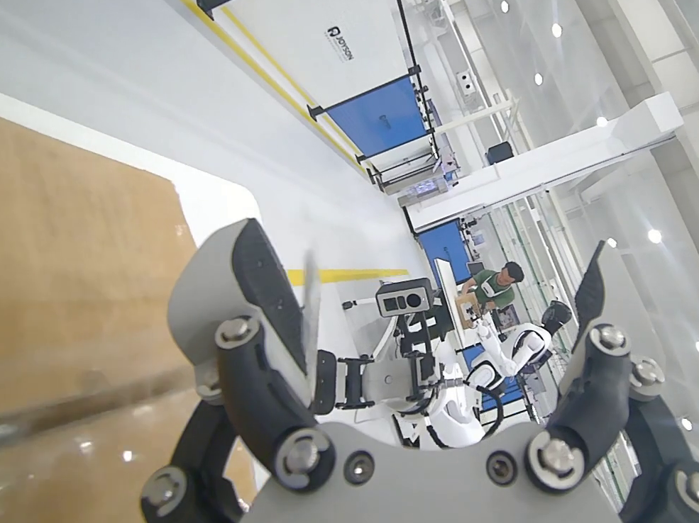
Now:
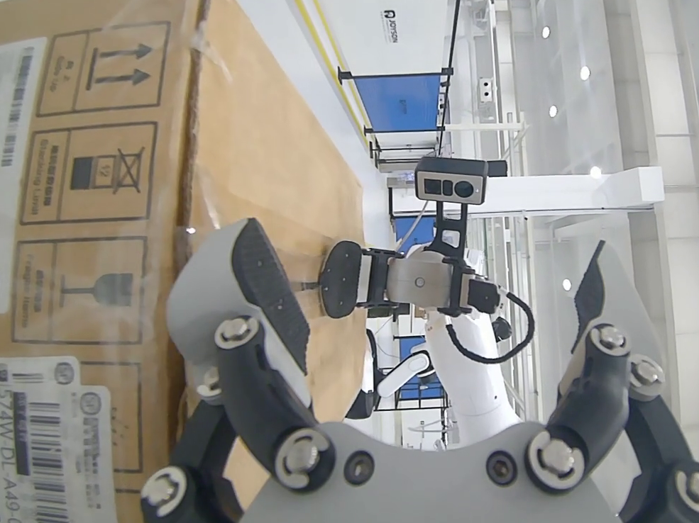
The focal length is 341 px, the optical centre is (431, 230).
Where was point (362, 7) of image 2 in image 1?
[305, 34]
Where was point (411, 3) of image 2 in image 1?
[351, 10]
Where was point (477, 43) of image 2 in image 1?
[443, 42]
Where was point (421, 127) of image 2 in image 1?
[412, 137]
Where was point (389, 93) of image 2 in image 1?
[367, 113]
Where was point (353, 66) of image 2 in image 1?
[320, 99]
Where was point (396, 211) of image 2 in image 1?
[417, 227]
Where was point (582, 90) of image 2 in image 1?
[560, 47]
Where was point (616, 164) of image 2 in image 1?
[620, 106]
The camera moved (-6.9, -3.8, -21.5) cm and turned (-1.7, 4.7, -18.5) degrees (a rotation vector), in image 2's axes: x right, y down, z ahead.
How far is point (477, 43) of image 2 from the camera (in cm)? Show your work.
Same point in image 1: (443, 42)
Lens distortion: small
Without the rotation = (443, 42) rotated by (1.7, -4.7, 18.5) degrees = (477, 39)
Disparity in y = 39 − 43 = -4 px, too small to triangulate
Depth ≈ 715.9 cm
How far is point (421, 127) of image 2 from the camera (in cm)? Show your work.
Same point in image 1: (412, 137)
Lens distortion: small
Without the rotation = (412, 137) rotated by (1.7, -4.7, 18.5) degrees = (417, 120)
Disparity in y = 120 − 127 = -7 px, too small to triangulate
Depth ≈ 460.8 cm
